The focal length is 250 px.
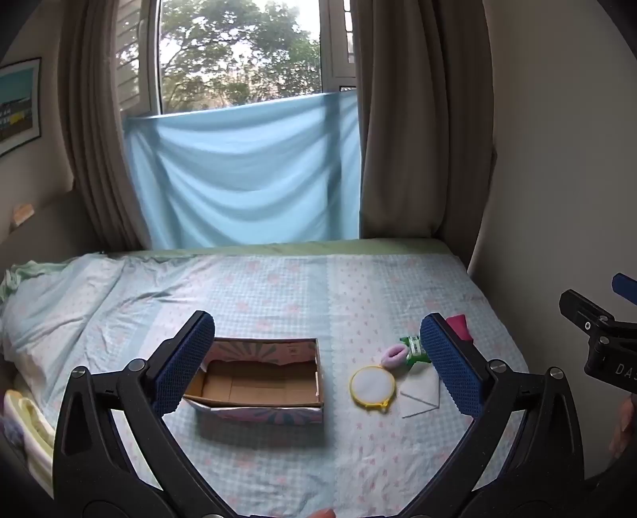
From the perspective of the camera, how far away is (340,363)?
0.572 metres

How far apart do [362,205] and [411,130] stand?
379 mm

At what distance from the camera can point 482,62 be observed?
602mm

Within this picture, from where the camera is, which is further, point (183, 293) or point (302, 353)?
point (183, 293)

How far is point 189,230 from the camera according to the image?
1272mm

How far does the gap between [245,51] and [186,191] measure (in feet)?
2.545

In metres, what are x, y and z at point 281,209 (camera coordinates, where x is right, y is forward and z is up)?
(-0.192, 1.225, 0.174)

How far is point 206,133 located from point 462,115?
1.143 m

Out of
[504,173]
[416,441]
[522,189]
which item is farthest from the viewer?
[504,173]

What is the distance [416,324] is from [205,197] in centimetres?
113.4

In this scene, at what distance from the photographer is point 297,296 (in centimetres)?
78.9

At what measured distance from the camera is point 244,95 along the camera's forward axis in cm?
95.6

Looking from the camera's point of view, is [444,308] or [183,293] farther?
[183,293]

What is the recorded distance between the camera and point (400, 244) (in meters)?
1.009

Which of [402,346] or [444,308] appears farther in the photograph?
[444,308]

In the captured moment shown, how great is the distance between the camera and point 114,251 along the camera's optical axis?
109.1 cm

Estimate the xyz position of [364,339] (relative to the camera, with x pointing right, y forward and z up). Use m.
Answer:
(0.126, 0.634, -0.264)

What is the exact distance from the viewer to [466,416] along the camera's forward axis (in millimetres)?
383

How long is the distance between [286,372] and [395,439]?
31.2cm

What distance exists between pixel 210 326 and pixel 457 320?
68.0cm

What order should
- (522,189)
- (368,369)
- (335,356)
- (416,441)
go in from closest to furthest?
1. (416,441)
2. (368,369)
3. (335,356)
4. (522,189)

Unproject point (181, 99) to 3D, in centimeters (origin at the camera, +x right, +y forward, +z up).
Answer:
(-69.3, 93.5, 72.7)

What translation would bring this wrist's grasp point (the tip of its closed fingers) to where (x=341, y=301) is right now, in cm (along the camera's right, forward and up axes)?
(7.2, 63.3, -14.7)

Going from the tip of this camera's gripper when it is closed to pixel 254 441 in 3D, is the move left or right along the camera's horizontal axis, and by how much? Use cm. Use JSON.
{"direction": "left", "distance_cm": 13.9}

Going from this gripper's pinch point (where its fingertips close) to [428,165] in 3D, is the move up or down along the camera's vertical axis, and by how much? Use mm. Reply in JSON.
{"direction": "up", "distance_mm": 334}

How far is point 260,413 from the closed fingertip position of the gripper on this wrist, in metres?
0.430

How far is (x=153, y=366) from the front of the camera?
6.5cm
